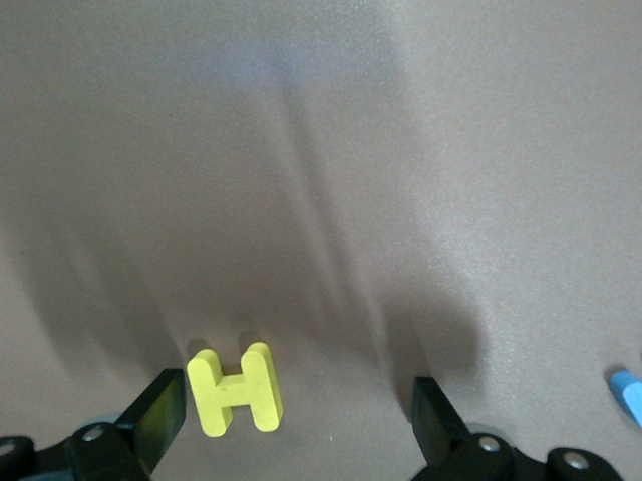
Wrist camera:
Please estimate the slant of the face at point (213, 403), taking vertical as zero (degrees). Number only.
89

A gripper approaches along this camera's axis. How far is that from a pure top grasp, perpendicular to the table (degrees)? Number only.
11

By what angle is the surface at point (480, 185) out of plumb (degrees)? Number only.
90

